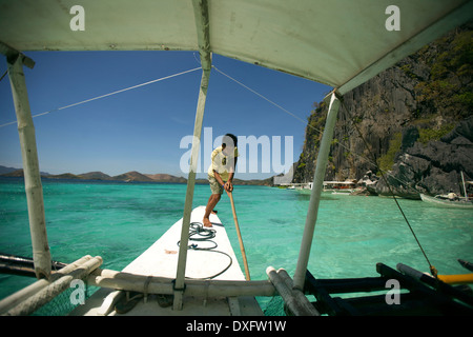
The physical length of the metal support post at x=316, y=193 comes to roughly 125 cm.
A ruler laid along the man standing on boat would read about 139 cm.
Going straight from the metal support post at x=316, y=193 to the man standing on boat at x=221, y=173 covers 193 cm.
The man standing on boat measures 38 cm across.
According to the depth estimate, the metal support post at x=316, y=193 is 137 cm from the camera.
